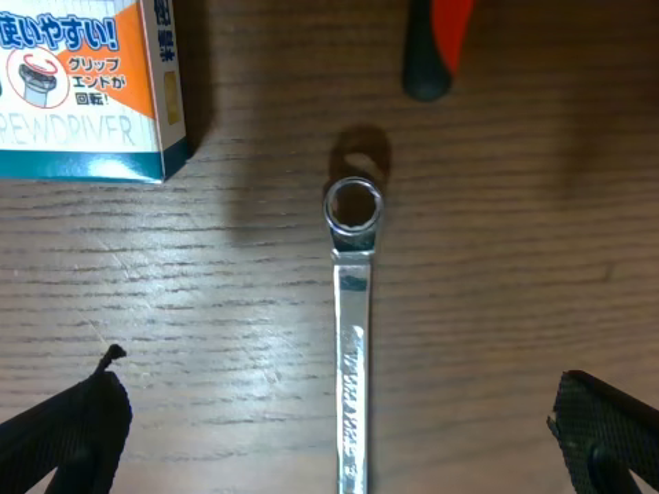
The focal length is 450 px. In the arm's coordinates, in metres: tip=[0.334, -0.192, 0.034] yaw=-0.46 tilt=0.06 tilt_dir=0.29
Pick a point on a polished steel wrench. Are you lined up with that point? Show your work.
Polished steel wrench: at (351, 235)
Where the gripper would land: (331, 308)
Offset right in the image ≈ 0.004 m
Offset up in the image ≈ 0.028 m
Image right, in the arm's axes = (cos(yaw), sin(yaw)) = (cos(-0.46), sin(-0.46)) = (0.896, -0.444)
Image up, in the arm's axes = (-sin(yaw), cos(yaw)) = (0.444, 0.896)
Move = offset right × image right + offset up × image up = 0.004 × (0.896, -0.444) + 0.028 × (0.444, 0.896) = (0.016, 0.023) m
Target = tip + move = (0.334, -0.192) + (0.016, 0.023) = (0.350, -0.169) m
Distance to move = √(0.016² + 0.023²) = 0.028 m
Lined up (within 0.02 m)? 0.028 ≥ 0.02, so no
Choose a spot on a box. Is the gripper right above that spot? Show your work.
Box: at (43, 97)
Where the gripper would land: (331, 308)
Offset right in the image ≈ -0.061 m
Offset up in the image ≈ 0.061 m
Image right, in the arm's axes = (cos(yaw), sin(yaw)) = (cos(-0.46), sin(-0.46)) = (0.896, -0.444)
Image up, in the arm's axes = (-sin(yaw), cos(yaw)) = (0.444, 0.896)
Move = offset right × image right + offset up × image up = -0.061 × (0.896, -0.444) + 0.061 × (0.444, 0.896) = (-0.028, 0.082) m
Target = tip + move = (0.334, -0.192) + (-0.028, 0.082) = (0.306, -0.110) m
Distance to move = √((-0.028)² + 0.082²) = 0.087 m
Lined up (within 0.02 m)? 0.087 ≥ 0.02, so no
